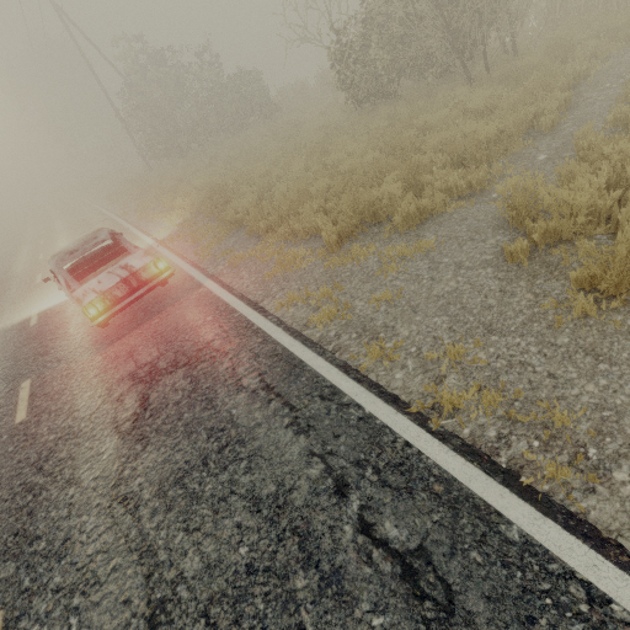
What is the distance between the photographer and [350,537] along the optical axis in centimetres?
275

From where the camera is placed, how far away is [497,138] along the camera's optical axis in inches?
324

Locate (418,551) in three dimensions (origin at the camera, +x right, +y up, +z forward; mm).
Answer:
(691, -1569, 2482)

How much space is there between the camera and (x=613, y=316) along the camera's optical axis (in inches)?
138

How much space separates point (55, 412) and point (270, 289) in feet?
12.2

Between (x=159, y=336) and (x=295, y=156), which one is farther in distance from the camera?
(x=295, y=156)

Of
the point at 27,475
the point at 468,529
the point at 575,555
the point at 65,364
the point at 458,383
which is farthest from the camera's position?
the point at 65,364

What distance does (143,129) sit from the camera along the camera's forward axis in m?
27.7

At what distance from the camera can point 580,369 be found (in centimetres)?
323

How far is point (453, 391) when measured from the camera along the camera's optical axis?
3356 mm

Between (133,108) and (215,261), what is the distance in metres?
23.3

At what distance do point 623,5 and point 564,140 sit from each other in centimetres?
1032

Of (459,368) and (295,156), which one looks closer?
(459,368)

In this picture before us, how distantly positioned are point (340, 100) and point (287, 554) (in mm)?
20944

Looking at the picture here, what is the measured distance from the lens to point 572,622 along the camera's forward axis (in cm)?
190

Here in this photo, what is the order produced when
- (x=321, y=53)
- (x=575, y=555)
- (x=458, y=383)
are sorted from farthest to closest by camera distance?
(x=321, y=53) → (x=458, y=383) → (x=575, y=555)

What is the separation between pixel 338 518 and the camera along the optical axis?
2899 millimetres

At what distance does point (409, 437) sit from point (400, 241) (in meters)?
3.96

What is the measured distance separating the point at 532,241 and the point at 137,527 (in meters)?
5.40

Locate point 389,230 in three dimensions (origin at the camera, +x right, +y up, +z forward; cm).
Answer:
(134, 148, 696)

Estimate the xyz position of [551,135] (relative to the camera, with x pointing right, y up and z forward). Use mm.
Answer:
(4785, 3588, 7744)

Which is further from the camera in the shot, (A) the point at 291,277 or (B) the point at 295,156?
(B) the point at 295,156
